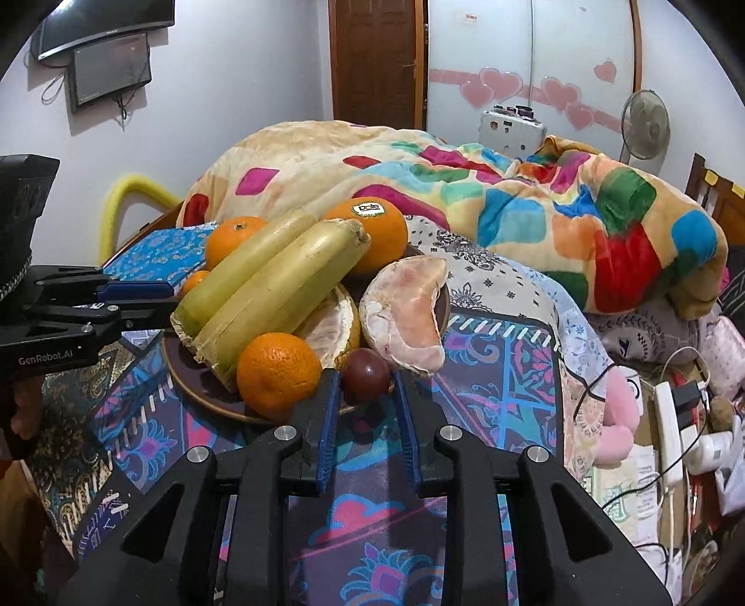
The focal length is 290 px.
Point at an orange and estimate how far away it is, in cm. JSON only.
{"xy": [381, 219], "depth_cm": 18.2}
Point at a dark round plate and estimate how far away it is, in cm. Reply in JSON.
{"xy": [195, 379], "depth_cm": 13.3}
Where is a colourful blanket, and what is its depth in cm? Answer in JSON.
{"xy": [601, 226], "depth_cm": 36.4}
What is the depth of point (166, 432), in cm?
12.4
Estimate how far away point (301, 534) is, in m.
0.094
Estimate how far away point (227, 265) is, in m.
0.156
